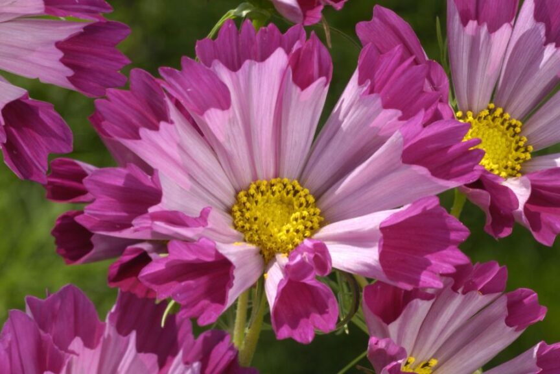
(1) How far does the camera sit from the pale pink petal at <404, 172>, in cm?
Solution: 23
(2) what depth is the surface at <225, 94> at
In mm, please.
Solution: 237
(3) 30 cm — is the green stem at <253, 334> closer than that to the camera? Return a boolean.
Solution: true
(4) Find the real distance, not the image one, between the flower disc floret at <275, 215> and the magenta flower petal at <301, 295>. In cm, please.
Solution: 3
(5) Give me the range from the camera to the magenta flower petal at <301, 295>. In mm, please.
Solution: 228
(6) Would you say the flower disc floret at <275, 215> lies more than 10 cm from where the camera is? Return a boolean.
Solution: true
